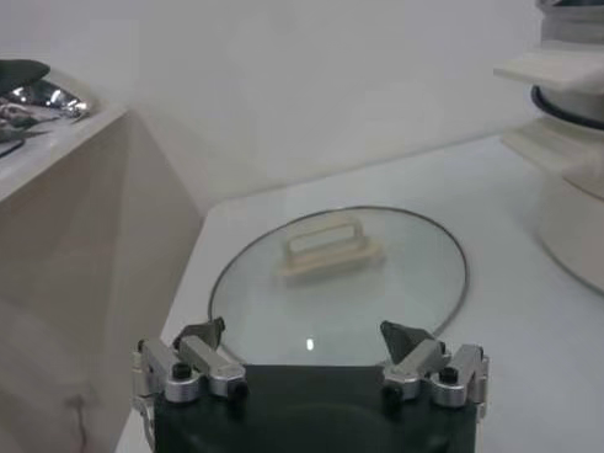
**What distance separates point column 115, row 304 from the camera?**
81.8 centimetres

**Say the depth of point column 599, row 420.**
26.8 centimetres

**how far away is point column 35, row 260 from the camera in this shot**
76.1 centimetres

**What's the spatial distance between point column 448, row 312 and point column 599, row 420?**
13.1 centimetres

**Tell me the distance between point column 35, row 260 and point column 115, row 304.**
17.2 centimetres

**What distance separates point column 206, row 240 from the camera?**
59.9 centimetres

